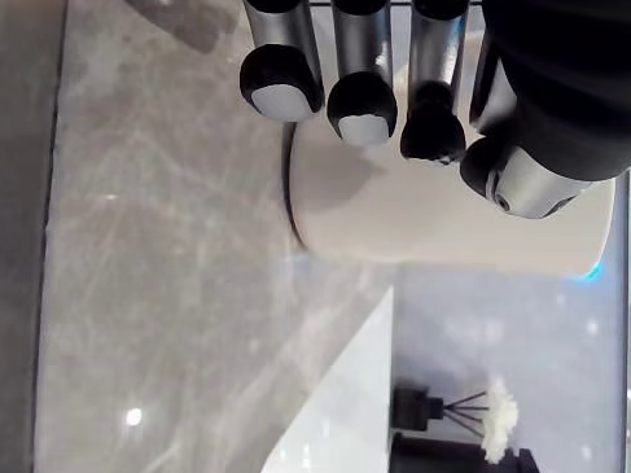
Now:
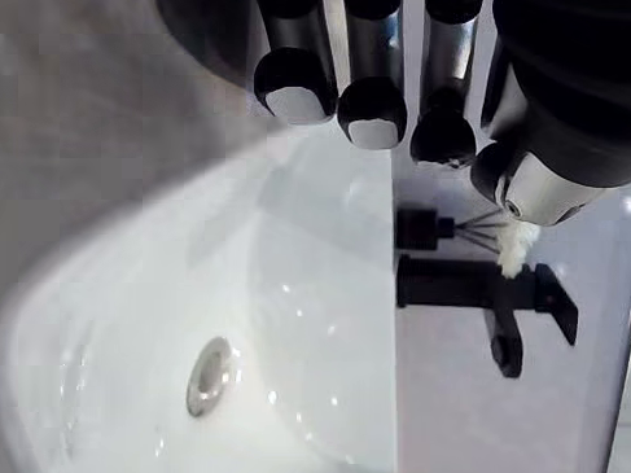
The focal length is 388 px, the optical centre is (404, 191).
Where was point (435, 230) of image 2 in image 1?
[427, 410]
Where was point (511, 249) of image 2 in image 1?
[493, 434]
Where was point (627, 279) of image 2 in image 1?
[608, 469]
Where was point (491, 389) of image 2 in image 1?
out of view
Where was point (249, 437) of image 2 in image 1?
out of view
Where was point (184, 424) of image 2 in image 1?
out of view
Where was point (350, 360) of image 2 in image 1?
out of view
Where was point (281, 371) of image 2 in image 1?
out of view
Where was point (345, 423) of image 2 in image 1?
out of view
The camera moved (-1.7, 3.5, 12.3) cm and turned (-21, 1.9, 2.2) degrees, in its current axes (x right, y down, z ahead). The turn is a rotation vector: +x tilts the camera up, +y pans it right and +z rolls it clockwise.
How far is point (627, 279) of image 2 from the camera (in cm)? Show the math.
Same point in image 1: (608, 469)
Lens distortion: small
With the camera's turn undone = (608, 469) rotated by (21, -1.9, -2.2) degrees = (568, 284)
Disparity in x = 568 - 627 = -59 px
Pixels from centre = 568 - 404 = 164 px
Depth = (focal length * move right - pixels from centre * move ahead) / disparity = (388 * (-1.7) - 164 * 12.3) / (-59) = (-659.6 - 2017.2) / (-59) = -2676.8 / (-59) = 45.4 cm
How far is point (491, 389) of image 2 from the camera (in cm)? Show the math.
Same point in image 1: out of view, so can't triangulate
Depth by eye ~ 51.2 cm
